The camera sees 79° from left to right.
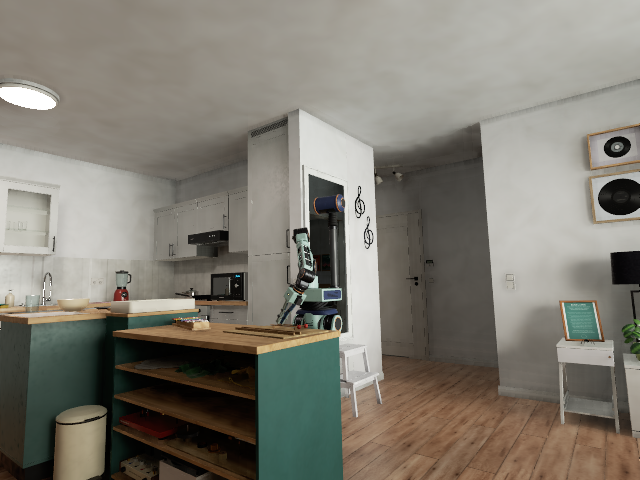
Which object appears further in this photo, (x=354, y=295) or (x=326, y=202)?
(x=354, y=295)

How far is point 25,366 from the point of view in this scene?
218.8 centimetres

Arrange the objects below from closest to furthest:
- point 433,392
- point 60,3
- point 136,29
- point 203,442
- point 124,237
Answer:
1. point 203,442
2. point 60,3
3. point 136,29
4. point 433,392
5. point 124,237

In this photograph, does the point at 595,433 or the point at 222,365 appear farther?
the point at 595,433

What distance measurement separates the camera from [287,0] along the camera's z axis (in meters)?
2.179

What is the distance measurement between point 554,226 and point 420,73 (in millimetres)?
1801

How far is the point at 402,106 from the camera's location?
3.523m

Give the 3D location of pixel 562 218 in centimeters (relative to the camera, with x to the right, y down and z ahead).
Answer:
(212.7, -18.9, 338.2)

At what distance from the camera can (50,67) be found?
9.100ft

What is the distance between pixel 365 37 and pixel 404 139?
1935 mm

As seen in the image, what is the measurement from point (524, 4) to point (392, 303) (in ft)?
13.292

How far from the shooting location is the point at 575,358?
2.790 m

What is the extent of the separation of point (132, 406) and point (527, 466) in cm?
228.8

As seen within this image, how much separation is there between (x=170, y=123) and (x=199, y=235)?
4.456ft

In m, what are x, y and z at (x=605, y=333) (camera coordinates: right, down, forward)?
(2.325, 0.761, 3.139)

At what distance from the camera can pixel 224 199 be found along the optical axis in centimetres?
455.8

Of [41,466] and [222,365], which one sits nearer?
[222,365]

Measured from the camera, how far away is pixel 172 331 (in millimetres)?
2108

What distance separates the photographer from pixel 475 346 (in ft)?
15.979

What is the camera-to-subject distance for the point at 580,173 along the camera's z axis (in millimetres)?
3328

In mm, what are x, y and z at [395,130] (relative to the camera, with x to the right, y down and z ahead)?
(798, -1157, 4073)

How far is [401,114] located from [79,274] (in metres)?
4.129

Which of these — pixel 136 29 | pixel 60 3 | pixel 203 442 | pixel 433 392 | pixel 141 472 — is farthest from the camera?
pixel 433 392
